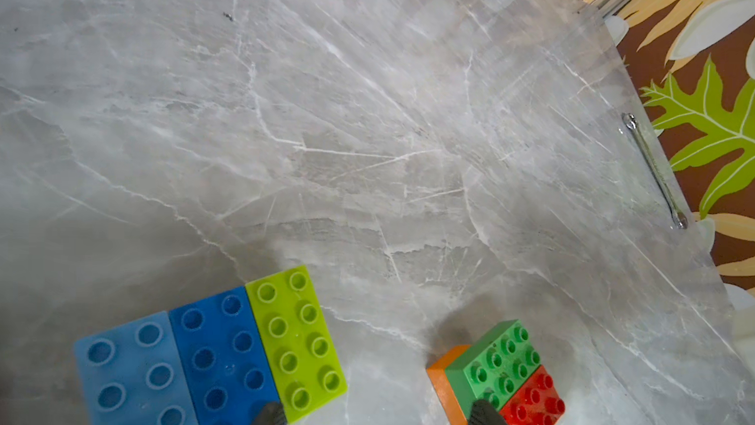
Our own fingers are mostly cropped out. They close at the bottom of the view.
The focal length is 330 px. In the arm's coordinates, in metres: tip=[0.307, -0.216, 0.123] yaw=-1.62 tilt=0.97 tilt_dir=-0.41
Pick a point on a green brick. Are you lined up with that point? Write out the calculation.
Green brick: at (287, 310)
Going straight down, the gripper lands at: (306, 409)
Gap right in the image ≈ -0.012 m
Gap up in the image ≈ 0.040 m
Image right, in the arm's axes = (cos(yaw), sin(yaw)) = (cos(-1.62), sin(-1.62)) = (-0.049, -0.999)
Image up, in the arm's axes = (-sin(yaw), cos(yaw)) = (0.999, -0.049)
Move = gap right × image right + gap up × image up = -0.012 × (-0.049, -0.999) + 0.040 × (0.999, -0.049) = (0.041, 0.010) m
Goal = tip + move = (0.307, -0.216) + (0.041, 0.010) = (0.348, -0.206) m
Distance to move = √(0.041² + 0.010²) = 0.042 m
Lined up (within 0.02 m)? 0.042 ≥ 0.02, so no
